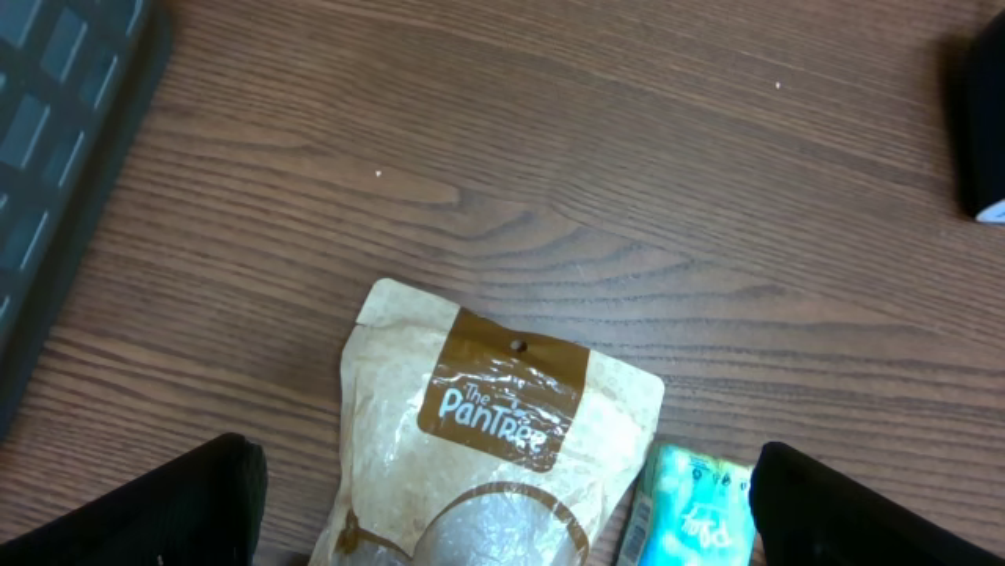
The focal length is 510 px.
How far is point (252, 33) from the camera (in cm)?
27.5
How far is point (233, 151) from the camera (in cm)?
26.4
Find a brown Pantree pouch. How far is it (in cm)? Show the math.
Pixel: (500, 418)
Edges: (341, 419), (610, 512)
Size in pixels = √((610 − 341)² + (512 − 419)²) = 285 px
Physical size ≈ 13.2 cm
Distance from the camera = focal length × physical size / size in pixels = 510 × 13.2 / 285 = 23.6 cm
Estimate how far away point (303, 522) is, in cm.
23.9
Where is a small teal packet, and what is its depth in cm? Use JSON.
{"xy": [693, 529], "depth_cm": 23.0}
